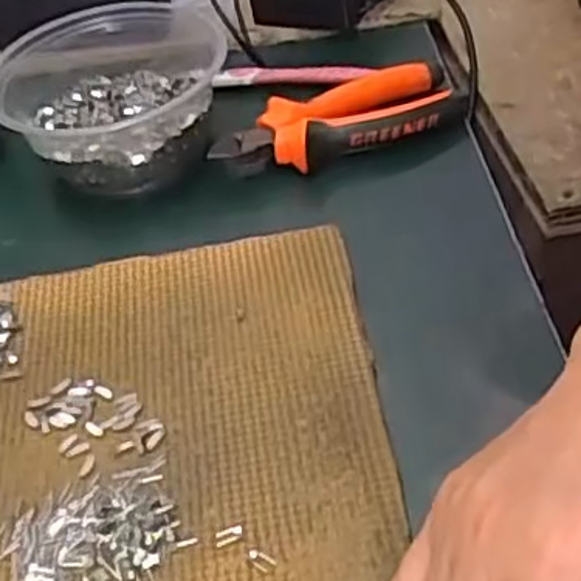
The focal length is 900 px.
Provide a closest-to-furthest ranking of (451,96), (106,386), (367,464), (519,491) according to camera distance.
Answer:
(519,491) < (367,464) < (106,386) < (451,96)

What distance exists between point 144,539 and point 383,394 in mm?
116

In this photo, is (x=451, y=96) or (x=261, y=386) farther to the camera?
(x=451, y=96)

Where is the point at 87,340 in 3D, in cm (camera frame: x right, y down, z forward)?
(-9.5, 2.3, 43.0)

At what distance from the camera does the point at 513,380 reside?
396 mm

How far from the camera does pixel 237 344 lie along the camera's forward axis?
1.359 feet

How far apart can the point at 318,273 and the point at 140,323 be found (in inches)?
3.47

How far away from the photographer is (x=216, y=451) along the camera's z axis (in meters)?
0.376

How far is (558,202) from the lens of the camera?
0.498 metres

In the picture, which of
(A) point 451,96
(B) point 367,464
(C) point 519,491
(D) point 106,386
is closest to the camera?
(C) point 519,491

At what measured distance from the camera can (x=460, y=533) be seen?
0.258m

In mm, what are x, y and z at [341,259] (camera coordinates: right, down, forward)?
(26, -16, 448)

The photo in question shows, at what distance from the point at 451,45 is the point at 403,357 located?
29.7 cm

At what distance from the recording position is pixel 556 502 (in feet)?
0.801

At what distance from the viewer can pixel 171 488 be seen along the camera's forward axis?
1.202ft

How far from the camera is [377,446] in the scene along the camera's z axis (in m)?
0.365

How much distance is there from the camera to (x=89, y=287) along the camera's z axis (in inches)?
17.88

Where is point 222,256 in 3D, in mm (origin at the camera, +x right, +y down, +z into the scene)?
(-34, -18, 459)

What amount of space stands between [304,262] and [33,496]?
164mm

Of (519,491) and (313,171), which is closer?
(519,491)

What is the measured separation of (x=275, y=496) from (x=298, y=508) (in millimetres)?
11

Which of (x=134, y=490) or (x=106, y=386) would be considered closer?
(x=134, y=490)

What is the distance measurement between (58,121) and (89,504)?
264 millimetres
